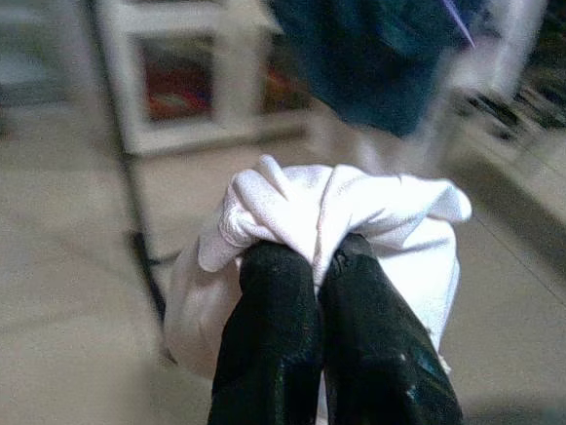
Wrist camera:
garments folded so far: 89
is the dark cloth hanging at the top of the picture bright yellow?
no, the cloth hanging at the top is dark blue.
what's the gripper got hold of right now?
it's pinching a bunched-up piece of white fabric.
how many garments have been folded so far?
89 garments have been folded so far.
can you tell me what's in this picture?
a black gripper holds a bunched white cloth above a pale floor, with a dark blue cloth hanging at the top and a blurry white frame in the background.
How far is the point at [56, 348] from where the picture was taken? Tell me briefly.
32.0 inches, roughly.
